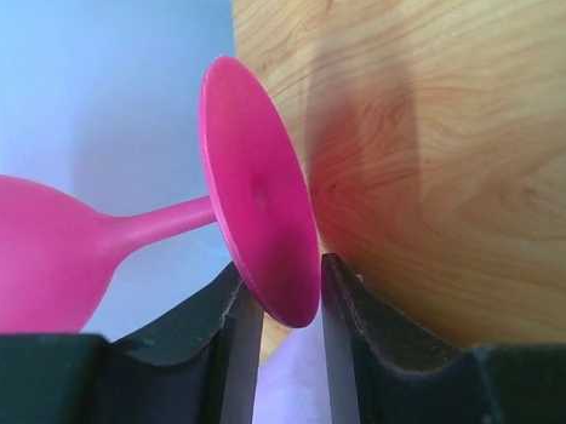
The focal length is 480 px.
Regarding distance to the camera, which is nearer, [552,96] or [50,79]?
[552,96]

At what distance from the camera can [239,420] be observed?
9.4 centimetres

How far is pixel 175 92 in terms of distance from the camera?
0.270 m

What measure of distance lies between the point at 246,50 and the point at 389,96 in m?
0.111

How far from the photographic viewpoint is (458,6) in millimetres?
94

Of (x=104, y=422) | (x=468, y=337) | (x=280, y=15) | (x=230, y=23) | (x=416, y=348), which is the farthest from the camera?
(x=230, y=23)

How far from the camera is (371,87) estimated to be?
4.96 inches

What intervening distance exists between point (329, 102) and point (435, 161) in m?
0.052

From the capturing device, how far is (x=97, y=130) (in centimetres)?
25.6

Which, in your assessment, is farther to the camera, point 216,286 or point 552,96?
point 216,286

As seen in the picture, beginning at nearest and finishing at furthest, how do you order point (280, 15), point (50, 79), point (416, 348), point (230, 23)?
point (416, 348) → point (280, 15) → point (50, 79) → point (230, 23)

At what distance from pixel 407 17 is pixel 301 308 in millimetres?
77

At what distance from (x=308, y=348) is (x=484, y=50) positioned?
0.350 feet

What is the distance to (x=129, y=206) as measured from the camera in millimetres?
264

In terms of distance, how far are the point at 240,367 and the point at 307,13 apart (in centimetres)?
11.6

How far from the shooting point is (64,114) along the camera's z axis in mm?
249

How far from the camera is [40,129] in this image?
0.805 ft

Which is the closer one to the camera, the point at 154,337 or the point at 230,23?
the point at 154,337

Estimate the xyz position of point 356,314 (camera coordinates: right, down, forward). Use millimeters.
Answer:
(14, 19, 90)

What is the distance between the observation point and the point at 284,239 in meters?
0.128

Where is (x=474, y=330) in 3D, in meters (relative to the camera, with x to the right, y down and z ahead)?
(0.041, 0.025, 0.101)

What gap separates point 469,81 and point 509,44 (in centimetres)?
1.1

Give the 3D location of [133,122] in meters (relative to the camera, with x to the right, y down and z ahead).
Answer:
(-0.083, -0.049, 0.263)
